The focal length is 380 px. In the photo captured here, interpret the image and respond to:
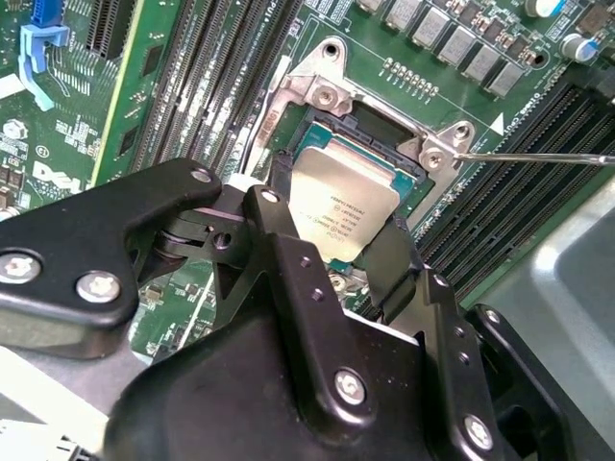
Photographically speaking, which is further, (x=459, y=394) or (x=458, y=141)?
(x=458, y=141)

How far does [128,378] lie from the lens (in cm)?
6.2

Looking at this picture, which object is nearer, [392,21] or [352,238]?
[392,21]

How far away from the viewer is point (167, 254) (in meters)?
0.105

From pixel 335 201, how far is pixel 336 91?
41 mm

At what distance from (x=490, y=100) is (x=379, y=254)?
0.069 metres

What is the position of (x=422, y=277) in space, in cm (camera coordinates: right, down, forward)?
(3.7, 1.6, 12.1)

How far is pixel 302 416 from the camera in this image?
61 mm

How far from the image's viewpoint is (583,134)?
137mm

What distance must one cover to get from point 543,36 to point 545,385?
4.23 inches

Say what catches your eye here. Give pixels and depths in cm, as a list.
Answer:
- cpu (341, 202): 14.9 cm
- thin locking lever (538, 157): 10.8 cm

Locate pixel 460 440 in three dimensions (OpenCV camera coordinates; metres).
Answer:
(0.027, 0.037, 0.065)

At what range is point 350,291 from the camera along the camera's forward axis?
0.181 metres

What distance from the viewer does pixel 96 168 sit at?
0.118m

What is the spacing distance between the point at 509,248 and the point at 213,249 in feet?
0.424

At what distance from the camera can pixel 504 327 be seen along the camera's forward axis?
115 millimetres

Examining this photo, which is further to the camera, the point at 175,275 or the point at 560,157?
the point at 175,275

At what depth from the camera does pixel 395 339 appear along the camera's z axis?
9.1 cm
